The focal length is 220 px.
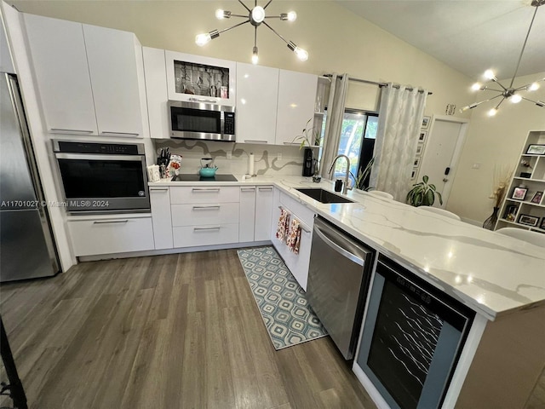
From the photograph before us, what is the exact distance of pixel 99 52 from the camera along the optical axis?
1.90m

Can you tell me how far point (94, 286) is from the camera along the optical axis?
1.98m

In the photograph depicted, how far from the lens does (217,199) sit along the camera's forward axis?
2.50m

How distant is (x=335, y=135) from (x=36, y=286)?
3.68m

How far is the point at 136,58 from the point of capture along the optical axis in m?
2.01

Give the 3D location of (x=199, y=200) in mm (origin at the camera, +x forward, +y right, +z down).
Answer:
(2455, -827, -44)

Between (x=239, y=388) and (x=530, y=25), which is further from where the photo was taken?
(x=530, y=25)

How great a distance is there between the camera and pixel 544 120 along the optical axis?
326 cm

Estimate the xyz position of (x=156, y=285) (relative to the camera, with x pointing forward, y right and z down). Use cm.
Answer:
(205, -110, 76)

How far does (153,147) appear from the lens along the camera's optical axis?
2.57 m

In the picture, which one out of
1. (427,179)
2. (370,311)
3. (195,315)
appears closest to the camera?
(370,311)

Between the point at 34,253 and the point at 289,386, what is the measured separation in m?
2.44

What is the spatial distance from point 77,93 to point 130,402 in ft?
7.87

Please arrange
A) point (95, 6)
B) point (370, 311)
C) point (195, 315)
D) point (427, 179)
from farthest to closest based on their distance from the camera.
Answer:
point (427, 179)
point (95, 6)
point (195, 315)
point (370, 311)

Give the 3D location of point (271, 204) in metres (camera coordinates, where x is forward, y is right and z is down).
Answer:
(2.70, -0.02, -0.01)

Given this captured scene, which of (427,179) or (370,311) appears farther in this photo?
(427,179)

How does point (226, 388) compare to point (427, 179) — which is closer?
point (226, 388)

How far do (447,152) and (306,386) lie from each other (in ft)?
16.1

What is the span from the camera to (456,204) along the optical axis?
446cm

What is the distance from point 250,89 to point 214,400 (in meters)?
2.74

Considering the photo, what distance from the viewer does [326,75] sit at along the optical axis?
301 centimetres

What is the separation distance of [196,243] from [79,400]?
155 centimetres

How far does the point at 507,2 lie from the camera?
7.47 feet
